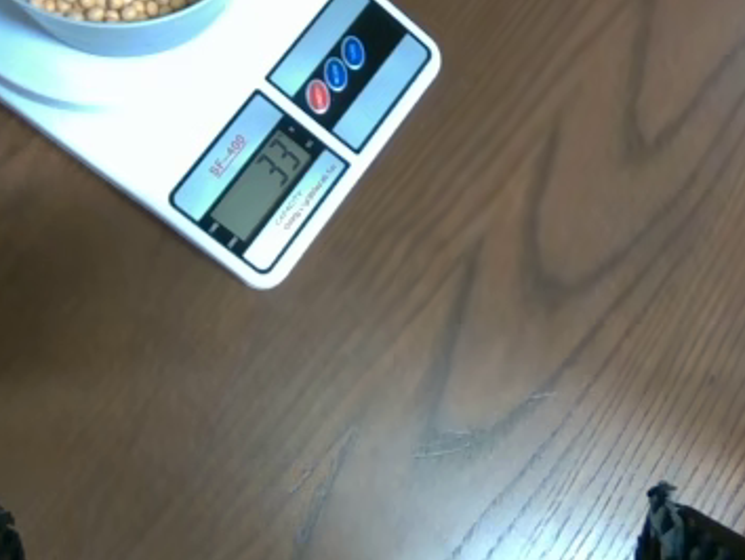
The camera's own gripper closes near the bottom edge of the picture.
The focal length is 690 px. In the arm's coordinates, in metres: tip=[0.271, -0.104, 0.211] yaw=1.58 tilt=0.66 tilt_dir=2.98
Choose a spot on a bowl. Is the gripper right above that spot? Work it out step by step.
Bowl: pixel (146, 36)
Where the gripper would land: (262, 464)
Offset right in the image ≈ -0.053 m
Offset up in the image ≈ 0.162 m
Image right, in the arm's axes = (cos(yaw), sin(yaw)) = (cos(1.58), sin(1.58)) = (-0.009, 1.000)
Image up, in the arm's axes = (-sin(yaw), cos(yaw)) = (-1.000, -0.009)
Move = offset right * image right + offset up * image up = -0.053 * (-0.009, 1.000) + 0.162 * (-1.000, -0.009) = (-0.162, -0.054) m
Goal = tip + move = (0.271, -0.104) + (-0.162, -0.054) = (0.109, -0.158) m
Distance to move = sqrt((-0.162)^2 + (-0.054)^2) = 0.171 m
Lined up (within 0.02 m)? 0.171 >= 0.02, so no
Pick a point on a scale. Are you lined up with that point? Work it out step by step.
Scale: pixel (234, 127)
Where the gripper would land: (262, 464)
Offset right in the image ≈ -0.019 m
Offset up in the image ≈ 0.149 m
Image right, in the arm's axes = (cos(yaw), sin(yaw)) = (cos(1.58), sin(1.58)) = (-0.009, 1.000)
Image up, in the arm's axes = (-sin(yaw), cos(yaw)) = (-1.000, -0.009)
Move = offset right * image right + offset up * image up = -0.019 * (-0.009, 1.000) + 0.149 * (-1.000, -0.009) = (-0.149, -0.020) m
Goal = tip + move = (0.271, -0.104) + (-0.149, -0.020) = (0.122, -0.124) m
Distance to move = sqrt((-0.149)^2 + (-0.020)^2) = 0.150 m
Lined up (within 0.02 m)? 0.150 >= 0.02, so no
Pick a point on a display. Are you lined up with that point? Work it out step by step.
Display: pixel (276, 165)
Where the gripper would land: (262, 464)
Offset right in the image ≈ 0.001 m
Offset up in the image ≈ 0.134 m
Image right, in the arm's axes = (cos(yaw), sin(yaw)) = (cos(1.58), sin(1.58)) = (-0.009, 1.000)
Image up, in the arm's axes = (-sin(yaw), cos(yaw)) = (-1.000, -0.009)
Move = offset right * image right + offset up * image up = 0.001 * (-0.009, 1.000) + 0.134 * (-1.000, -0.009) = (-0.134, 0.000) m
Goal = tip + move = (0.271, -0.104) + (-0.134, 0.000) = (0.137, -0.104) m
Distance to move = sqrt((-0.134)^2 + 0.000^2) = 0.134 m
Lined up (within 0.02 m)? 0.134 >= 0.02, so no
